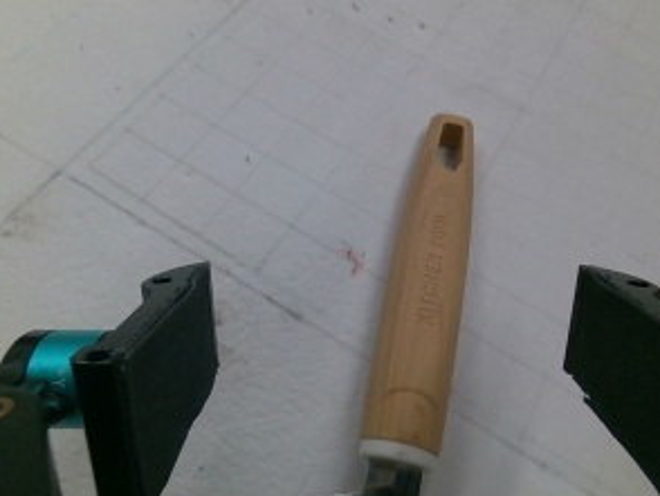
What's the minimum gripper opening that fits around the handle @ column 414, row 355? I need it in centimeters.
2.2
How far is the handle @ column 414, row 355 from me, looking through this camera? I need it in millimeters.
130
